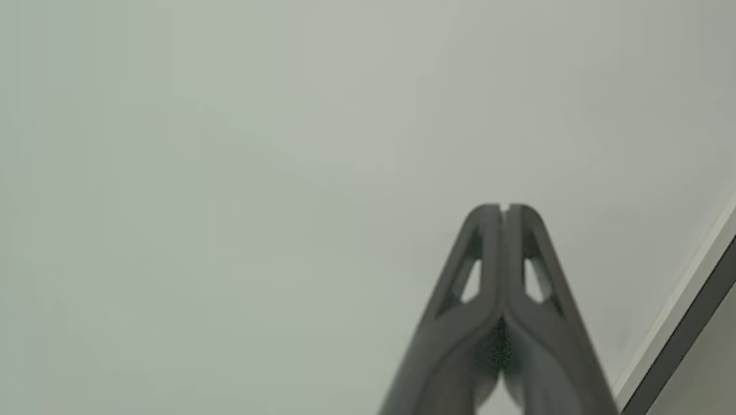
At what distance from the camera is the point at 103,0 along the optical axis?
58.4cm

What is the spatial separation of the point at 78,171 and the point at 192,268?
0.155 metres

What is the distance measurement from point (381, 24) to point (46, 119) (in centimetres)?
34.2

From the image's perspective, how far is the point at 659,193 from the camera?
2.083 ft

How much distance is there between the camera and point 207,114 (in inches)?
25.16

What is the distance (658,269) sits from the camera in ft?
2.286

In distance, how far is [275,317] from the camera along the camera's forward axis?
78.7cm

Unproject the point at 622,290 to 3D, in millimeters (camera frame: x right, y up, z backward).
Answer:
(316, -106, -719)

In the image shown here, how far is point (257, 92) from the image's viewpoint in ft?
2.031

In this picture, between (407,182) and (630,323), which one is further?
(630,323)

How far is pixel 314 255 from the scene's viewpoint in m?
0.728

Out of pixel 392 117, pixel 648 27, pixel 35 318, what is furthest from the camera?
pixel 35 318

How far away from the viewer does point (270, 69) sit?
604 mm

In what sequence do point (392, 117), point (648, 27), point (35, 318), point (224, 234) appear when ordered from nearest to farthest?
point (648, 27), point (392, 117), point (224, 234), point (35, 318)

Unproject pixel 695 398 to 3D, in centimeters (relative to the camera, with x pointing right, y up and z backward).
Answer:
(42.6, -25.6, -73.3)

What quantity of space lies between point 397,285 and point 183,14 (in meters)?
0.368

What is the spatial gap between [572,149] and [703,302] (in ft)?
0.989

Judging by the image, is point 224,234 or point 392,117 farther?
point 224,234

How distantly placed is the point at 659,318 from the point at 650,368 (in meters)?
0.091

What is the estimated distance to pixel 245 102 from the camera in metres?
0.627

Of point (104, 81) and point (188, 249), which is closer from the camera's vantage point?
point (104, 81)

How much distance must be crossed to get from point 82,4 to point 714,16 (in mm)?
581

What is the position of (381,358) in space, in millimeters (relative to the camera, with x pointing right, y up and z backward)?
(18, -196, -814)
